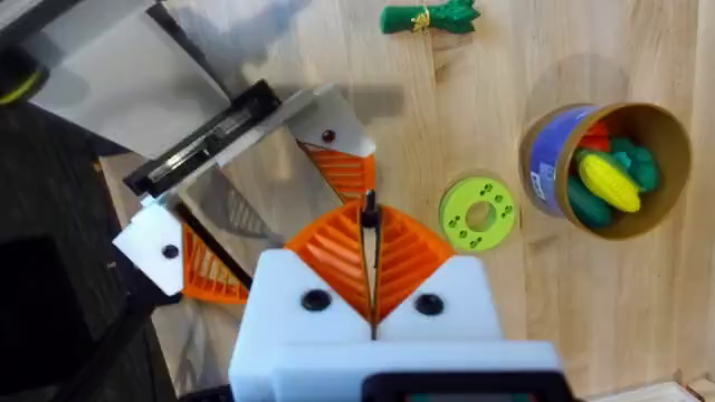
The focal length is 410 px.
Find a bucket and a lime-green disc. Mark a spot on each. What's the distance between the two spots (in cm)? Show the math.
Bucket: pixel (641, 122), depth ≈ 42.0 cm
Lime-green disc: pixel (477, 191), depth ≈ 46.2 cm
Gap across the image ≈ 17.3 cm
Depth gap = 46.2 - 42.0 = 4.2 cm
Straight-line distance = sqrt(gap across the image^2 + depth gap^2) = sqrt(17.3^2 + 4.2^2) = 17.8 cm
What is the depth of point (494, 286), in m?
0.520
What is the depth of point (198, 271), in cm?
28.7
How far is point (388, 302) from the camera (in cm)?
15.8
